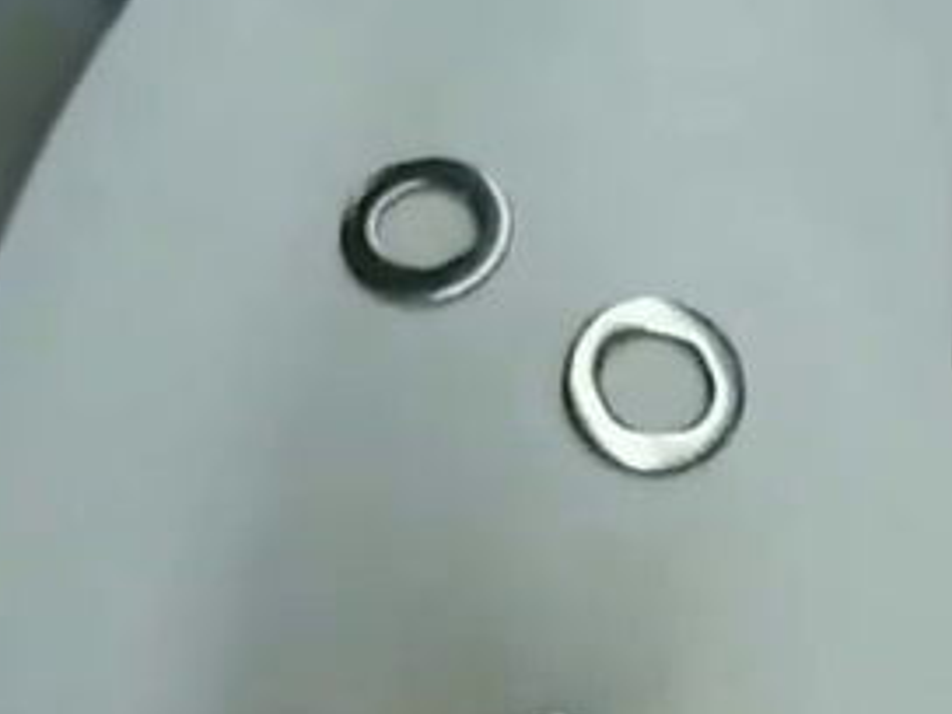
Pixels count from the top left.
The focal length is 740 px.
How wide does the small washer located at (383, 278) measure?
A) 71 millimetres
B) 36 millimetres
C) 18 millimetres

B) 36 millimetres

Range to the small washer located at (383, 278)?
A) 147 millimetres
B) 263 millimetres
C) 839 millimetres
D) 470 millimetres

A) 147 millimetres

